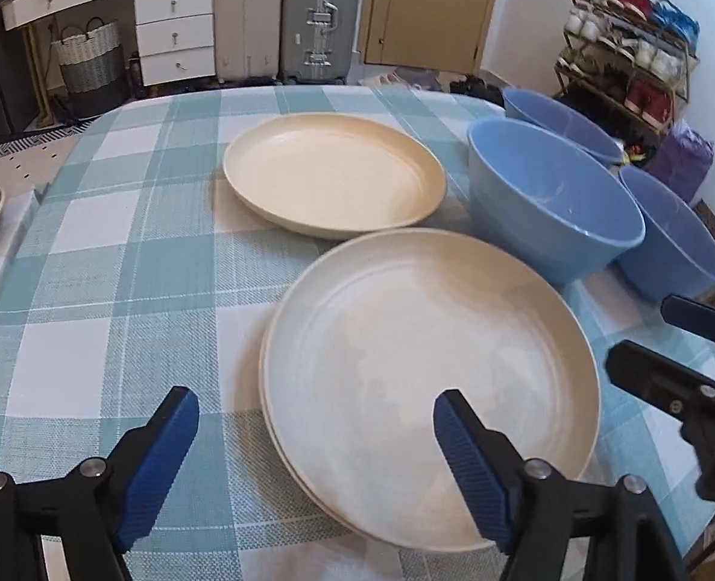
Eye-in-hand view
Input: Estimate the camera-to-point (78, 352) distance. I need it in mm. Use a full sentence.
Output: Relative to the camera, point (78, 352) sits at a depth of 225mm.
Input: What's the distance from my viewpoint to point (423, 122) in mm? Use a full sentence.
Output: Point (423, 122) has a depth from the camera of 570mm.
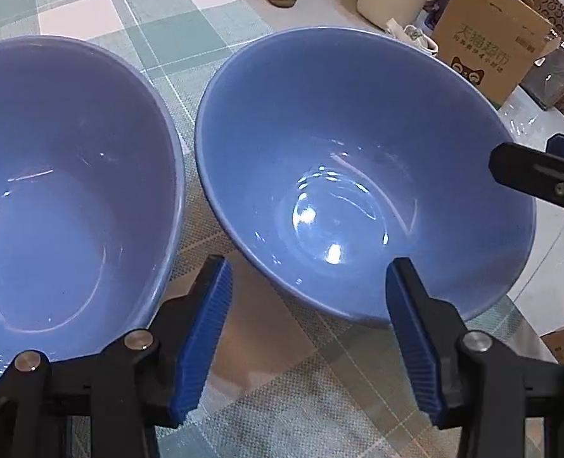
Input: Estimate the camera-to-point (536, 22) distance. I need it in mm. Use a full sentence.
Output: Relative to the camera, point (536, 22) sits at a depth of 1004mm.
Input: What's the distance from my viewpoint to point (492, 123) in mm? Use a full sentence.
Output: Point (492, 123) has a depth from the camera of 222mm.
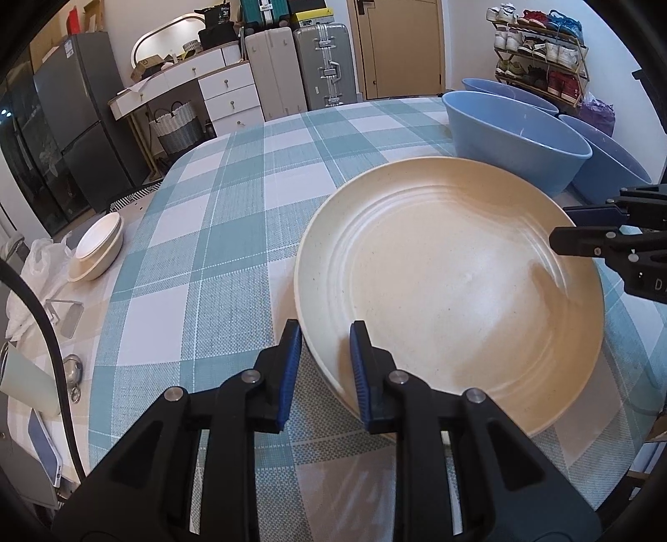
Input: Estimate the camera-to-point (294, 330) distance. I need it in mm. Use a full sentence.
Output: Relative to the camera, point (294, 330) sits at a depth of 118mm.
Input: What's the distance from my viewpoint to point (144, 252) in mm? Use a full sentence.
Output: Point (144, 252) has a depth from the camera of 300mm.
